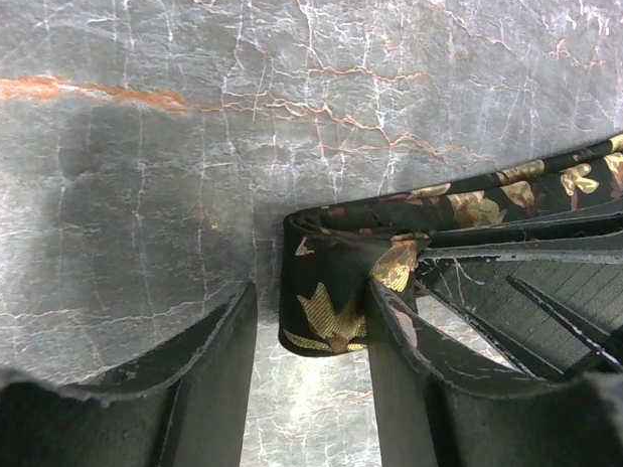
> Looking at this photo, what's the depth of pixel (362,355) in mm? Answer in JSON.
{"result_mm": 184}
> How far back from the lens is pixel (342,311) in mm? Answer in JSON.
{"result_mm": 138}
> Camera distance of pixel (360,368) in mm? Answer in JSON.
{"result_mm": 184}
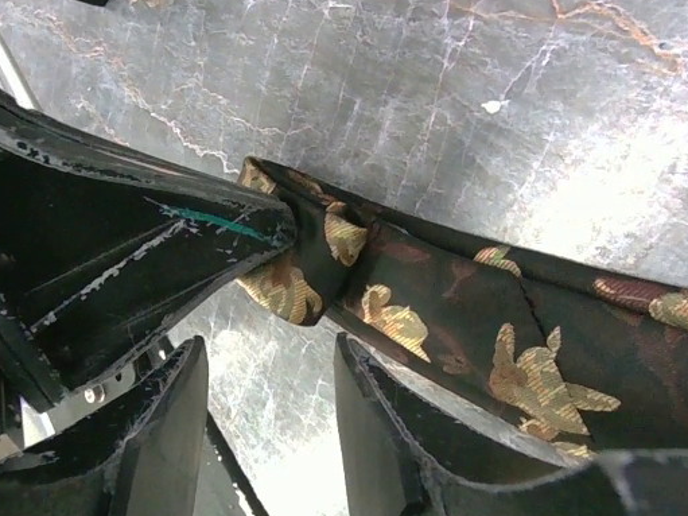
> Looking at this photo, what's the depth of pixel (675,375) in mm? Answer in JSON.
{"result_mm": 128}
> How far back from the lens is pixel (591,159) in mm? Answer in JSON.
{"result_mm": 149}
> Camera distance of pixel (661,334) in mm? Answer in JSON.
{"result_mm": 131}
